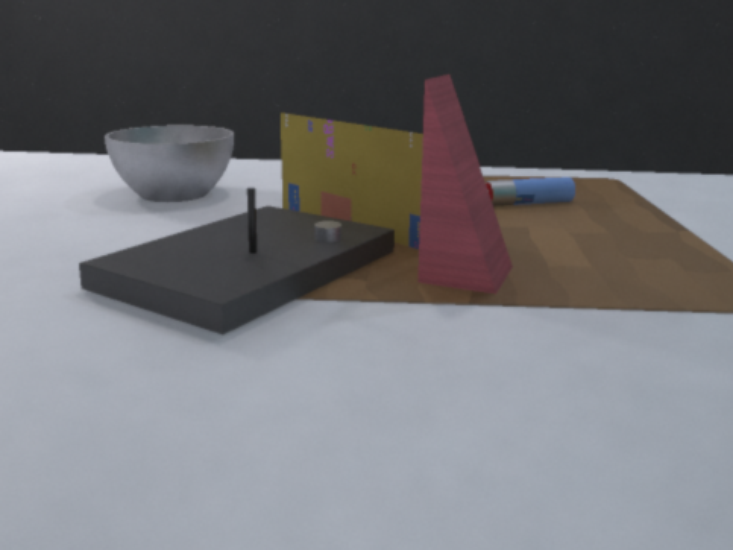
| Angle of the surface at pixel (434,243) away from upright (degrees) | 0° |
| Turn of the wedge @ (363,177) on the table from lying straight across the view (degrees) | 45° |
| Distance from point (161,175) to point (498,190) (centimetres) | 23.6 cm |
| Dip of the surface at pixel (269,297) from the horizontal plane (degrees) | 90° |
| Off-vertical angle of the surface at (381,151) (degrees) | 0° |
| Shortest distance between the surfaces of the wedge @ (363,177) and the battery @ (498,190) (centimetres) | 6.5 cm |
